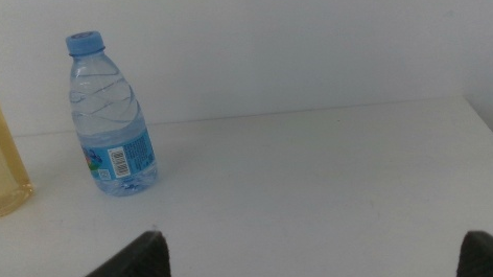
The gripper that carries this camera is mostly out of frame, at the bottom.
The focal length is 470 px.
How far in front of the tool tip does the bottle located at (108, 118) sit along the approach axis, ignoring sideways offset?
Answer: about 338 mm
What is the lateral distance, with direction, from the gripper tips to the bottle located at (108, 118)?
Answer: 183 mm to the left
